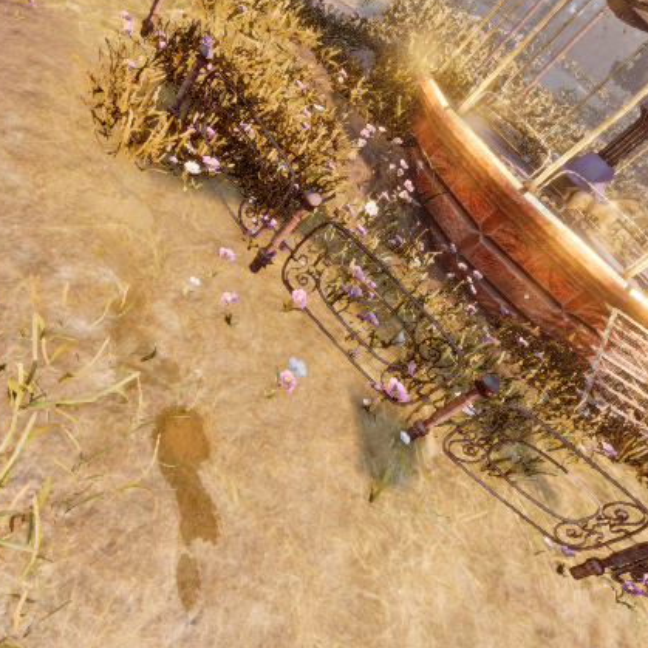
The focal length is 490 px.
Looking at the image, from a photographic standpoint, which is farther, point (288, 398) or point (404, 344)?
point (404, 344)

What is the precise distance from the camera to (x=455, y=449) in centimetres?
487

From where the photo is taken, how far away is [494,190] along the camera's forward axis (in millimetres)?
8084

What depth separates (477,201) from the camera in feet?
27.7

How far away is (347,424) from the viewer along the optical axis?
4119mm

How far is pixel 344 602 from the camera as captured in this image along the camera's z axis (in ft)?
10.5

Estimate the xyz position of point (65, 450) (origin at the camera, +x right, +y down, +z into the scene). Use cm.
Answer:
(-136, 66, 255)

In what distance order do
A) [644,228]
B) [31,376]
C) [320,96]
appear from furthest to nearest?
1. [644,228]
2. [320,96]
3. [31,376]

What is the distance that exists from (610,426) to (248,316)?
19.2ft

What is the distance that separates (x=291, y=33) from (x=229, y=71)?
101 inches

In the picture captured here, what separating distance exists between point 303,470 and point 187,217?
2.41 m

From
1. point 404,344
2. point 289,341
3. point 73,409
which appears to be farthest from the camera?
point 404,344

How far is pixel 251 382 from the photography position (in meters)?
3.72

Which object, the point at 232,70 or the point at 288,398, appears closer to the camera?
the point at 288,398

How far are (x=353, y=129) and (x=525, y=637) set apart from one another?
747 centimetres

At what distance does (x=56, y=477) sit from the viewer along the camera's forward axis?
2447mm

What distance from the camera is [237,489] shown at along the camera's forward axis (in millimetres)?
3136

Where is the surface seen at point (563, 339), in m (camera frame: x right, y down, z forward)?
(4.02, 0.21, 8.91)

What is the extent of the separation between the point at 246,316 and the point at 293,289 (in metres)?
0.53

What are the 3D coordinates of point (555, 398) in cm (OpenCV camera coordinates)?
(319, 99, 740)

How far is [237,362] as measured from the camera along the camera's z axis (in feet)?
12.2

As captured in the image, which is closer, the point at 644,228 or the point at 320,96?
the point at 320,96

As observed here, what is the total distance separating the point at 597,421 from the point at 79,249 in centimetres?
726
